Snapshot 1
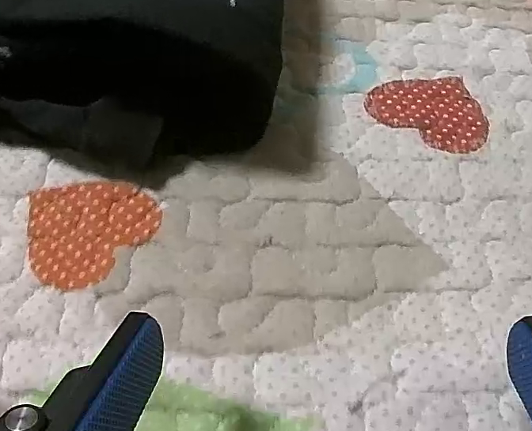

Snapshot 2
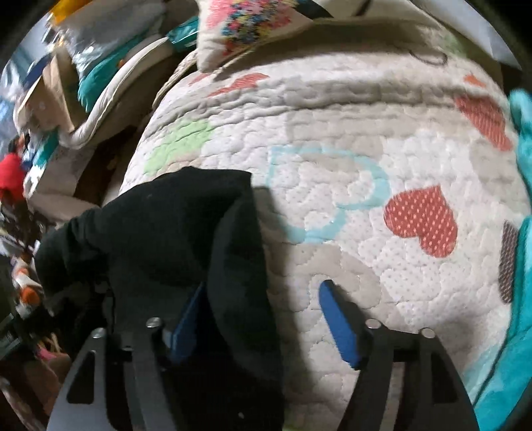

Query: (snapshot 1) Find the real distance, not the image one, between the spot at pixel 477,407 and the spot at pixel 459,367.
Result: Around 16 mm
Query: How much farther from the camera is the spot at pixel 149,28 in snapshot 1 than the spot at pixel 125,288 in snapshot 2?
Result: 35 mm
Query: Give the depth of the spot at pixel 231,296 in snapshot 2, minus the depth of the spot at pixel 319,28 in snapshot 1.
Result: -167 mm
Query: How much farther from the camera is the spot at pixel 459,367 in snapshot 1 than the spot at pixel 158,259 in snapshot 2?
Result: 23 mm
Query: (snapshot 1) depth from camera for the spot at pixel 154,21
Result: Around 171 mm
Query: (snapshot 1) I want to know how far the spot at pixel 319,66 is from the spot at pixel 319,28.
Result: Around 35 mm
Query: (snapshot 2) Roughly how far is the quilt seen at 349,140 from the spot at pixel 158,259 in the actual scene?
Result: Around 179 mm
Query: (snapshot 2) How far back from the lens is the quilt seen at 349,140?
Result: Around 151 mm
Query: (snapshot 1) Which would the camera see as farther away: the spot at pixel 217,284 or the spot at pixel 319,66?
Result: The spot at pixel 319,66
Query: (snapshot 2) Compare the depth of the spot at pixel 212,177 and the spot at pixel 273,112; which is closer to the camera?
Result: The spot at pixel 212,177
